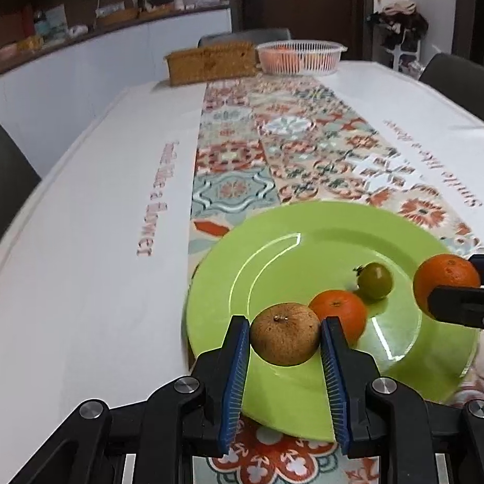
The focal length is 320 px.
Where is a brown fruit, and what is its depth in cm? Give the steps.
Position in the image: (283, 333)
Endpoints: (285, 303), (285, 366)
Apparent span = 366 - 303 = 63 px
Physical span ~ 2.4 cm
Depth = focal length * physical span / apparent span = 320 * 2.4 / 63 = 12.2 cm
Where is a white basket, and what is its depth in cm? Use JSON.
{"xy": [292, 56], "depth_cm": 78.5}
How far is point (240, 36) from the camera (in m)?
1.007
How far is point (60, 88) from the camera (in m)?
1.129
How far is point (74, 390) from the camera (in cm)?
18.6
